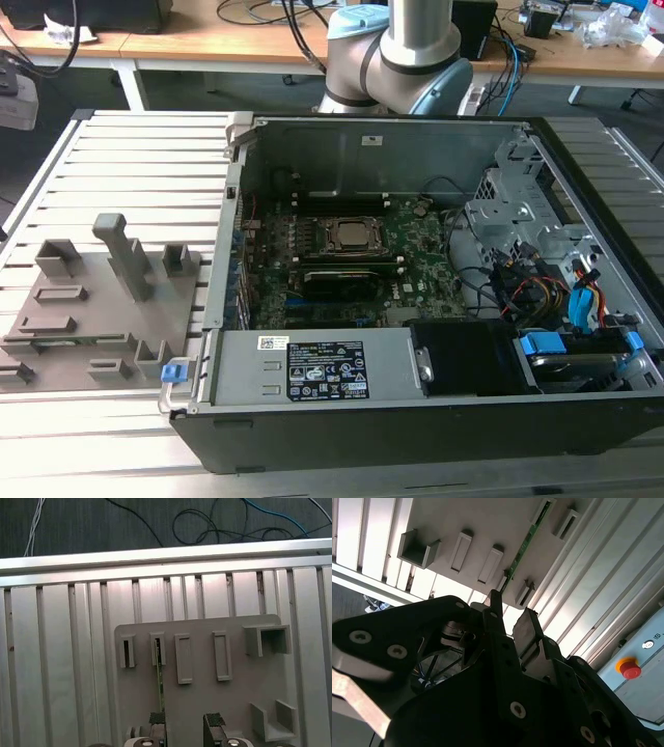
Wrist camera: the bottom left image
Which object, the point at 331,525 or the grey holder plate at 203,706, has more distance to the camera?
point at 331,525
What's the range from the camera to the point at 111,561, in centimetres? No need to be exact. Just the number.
33
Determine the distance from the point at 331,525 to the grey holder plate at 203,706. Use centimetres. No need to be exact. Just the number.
127
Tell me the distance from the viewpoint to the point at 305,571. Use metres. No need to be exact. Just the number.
0.34
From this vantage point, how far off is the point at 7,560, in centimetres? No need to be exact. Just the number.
33
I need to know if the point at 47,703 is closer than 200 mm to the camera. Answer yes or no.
No.
